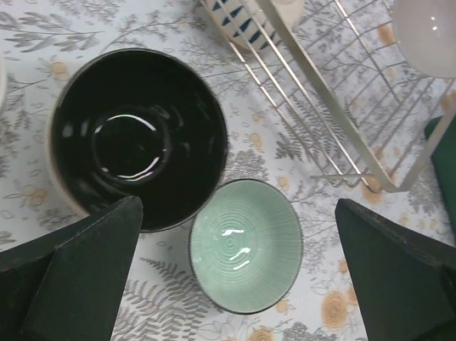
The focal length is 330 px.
Q: Where does the white bowl at (453,5) sit, left or right, with respect to the gripper?
A: Right.
Q: How far away along the pointing direction is the black-inside bowl at (137,124) from the gripper fingertips? Measure in centimetres. Round it.
A: 10 cm.
Q: What's the left-right separation from the fingertips to the black-inside bowl at (137,124)? Measure in centimetres. Round it.
A: 8 cm to the left.
Q: Is the white bowl at (453,5) beyond where the jaws end up after a 36 cm advance along their pointing direction? (Y/N)
A: N.
Q: Is the rack at (348,98) left or right of the robot hand?
A: Right.
Q: How far forward must the end effector still travel before its fingertips draw level with the rack at (348,98)? Measure in centimetres. Round it.
A: 29 cm.
Q: Where along the depth axis is the mint green bowl at (246,234), counting from the camera? Measure in centimetres. Round it.
A: 33 cm.
